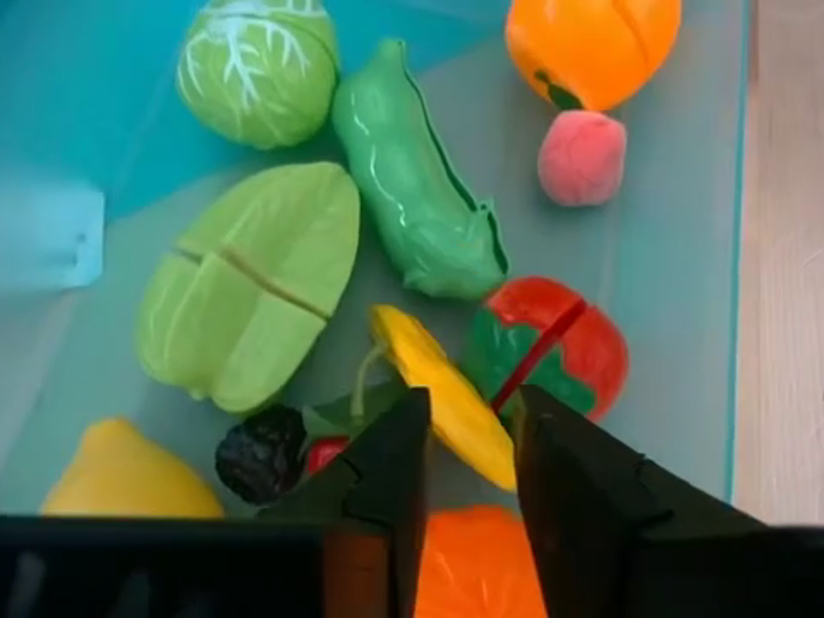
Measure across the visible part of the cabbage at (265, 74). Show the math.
Real size ~ 4.8 cm
Opposite edges: (175, 74), (337, 74)
Size in the image = 337 - 175 = 162 px
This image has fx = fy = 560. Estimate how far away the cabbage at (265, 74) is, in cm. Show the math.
Distance = focal length * real size / size in the image = 560 * 4.8 / 162 = 16.6 cm
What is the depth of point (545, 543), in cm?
8.4
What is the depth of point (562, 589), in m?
0.077
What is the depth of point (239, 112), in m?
0.162
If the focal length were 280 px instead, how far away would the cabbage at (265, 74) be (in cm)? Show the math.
Distance = focal length * real size / size in the image = 280 * 4.8 / 162 = 8.3 cm
